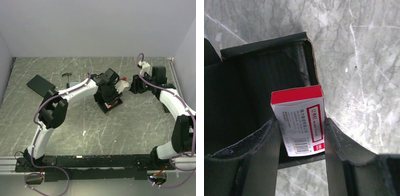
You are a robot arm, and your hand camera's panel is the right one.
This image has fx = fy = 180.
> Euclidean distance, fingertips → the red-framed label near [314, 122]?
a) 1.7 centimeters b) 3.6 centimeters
a)
